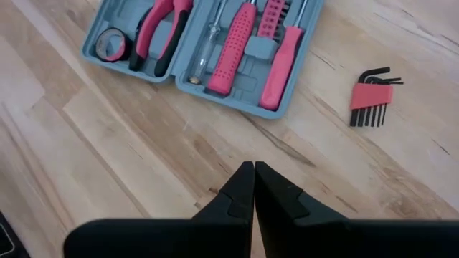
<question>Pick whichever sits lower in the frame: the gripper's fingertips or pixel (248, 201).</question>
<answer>Pixel (248, 201) is lower in the frame.</answer>
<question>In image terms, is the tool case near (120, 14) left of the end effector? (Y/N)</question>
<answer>Y</answer>
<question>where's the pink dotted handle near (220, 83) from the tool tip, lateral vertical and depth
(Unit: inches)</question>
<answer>The fingertips will meet the pink dotted handle near (220, 83) after a gripper-frame move of 1 in left, 1 in up and 6 in forward.</answer>
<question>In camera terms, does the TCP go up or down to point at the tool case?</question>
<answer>The gripper, to aim squarely at the tool case, must move in the image up.</answer>
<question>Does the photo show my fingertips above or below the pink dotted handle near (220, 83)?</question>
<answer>In the photo, the fingertips are below the pink dotted handle near (220, 83).</answer>
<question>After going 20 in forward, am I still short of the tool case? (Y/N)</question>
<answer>N</answer>
